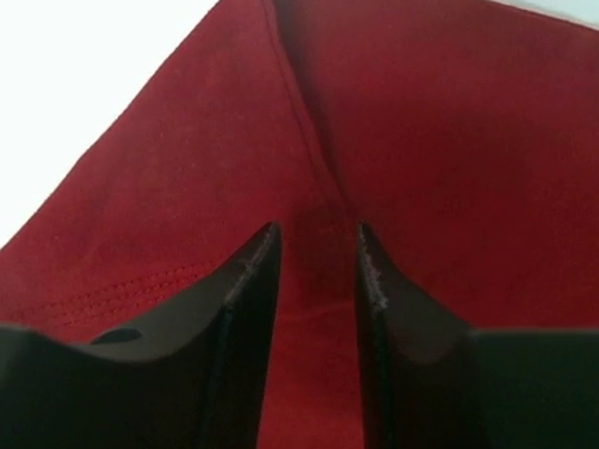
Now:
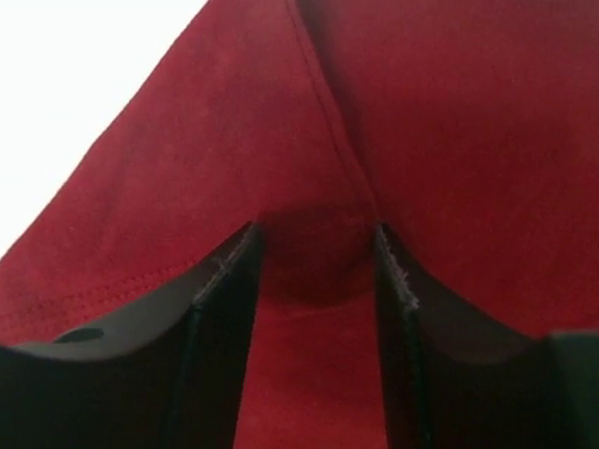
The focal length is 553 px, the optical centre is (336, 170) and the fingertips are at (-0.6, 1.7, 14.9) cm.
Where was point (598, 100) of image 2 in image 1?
[552, 127]
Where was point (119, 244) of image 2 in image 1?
[103, 253]
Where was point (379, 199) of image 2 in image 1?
[350, 211]
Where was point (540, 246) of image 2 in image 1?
[502, 260]
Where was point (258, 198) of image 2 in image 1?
[237, 209]
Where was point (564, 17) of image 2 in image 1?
[521, 52]
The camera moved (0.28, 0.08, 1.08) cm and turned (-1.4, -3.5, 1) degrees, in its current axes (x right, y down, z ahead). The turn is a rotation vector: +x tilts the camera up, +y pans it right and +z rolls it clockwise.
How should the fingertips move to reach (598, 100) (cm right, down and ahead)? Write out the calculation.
Same point in image 1: (552, 127)
Lens distortion: small
With the camera's turn undone = (552, 127) rotated by (1.4, 3.5, -1) degrees = (592, 108)
Disparity in y = 108 - 100 = 8 px, too small to triangulate
Estimated depth ~ 13.9 cm
Right of the camera = (x - centre x) * depth / focal length = (598 - 336) * 13.9 / 553 = 6.6 cm
Down from the camera = (y - centre y) * depth / focal length = (100 - 170) * 13.9 / 553 = -1.8 cm
Offset = (right, down, depth) - fingertips = (6.6, -1.8, 13.9) - (-0.6, 1.7, 14.9) = (7.2, -3.5, -1.0) cm
Between the fingers? no
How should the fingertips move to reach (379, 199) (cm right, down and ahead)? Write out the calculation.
Same point in image 1: (350, 211)
Lens distortion: small
With the camera's turn undone = (350, 211) rotated by (1.4, 3.5, -1) degrees = (384, 197)
Disparity in x = 384 - 379 = 5 px, too small to triangulate
Estimated depth ~ 14.9 cm
Right of the camera = (x - centre x) * depth / focal length = (379 - 336) * 14.9 / 553 = 1.2 cm
Down from the camera = (y - centre y) * depth / focal length = (199 - 170) * 14.9 / 553 = 0.8 cm
Offset = (right, down, depth) - fingertips = (1.2, 0.8, 14.9) - (-0.6, 1.7, 14.9) = (1.8, -0.9, 0.0) cm
Between the fingers? maybe
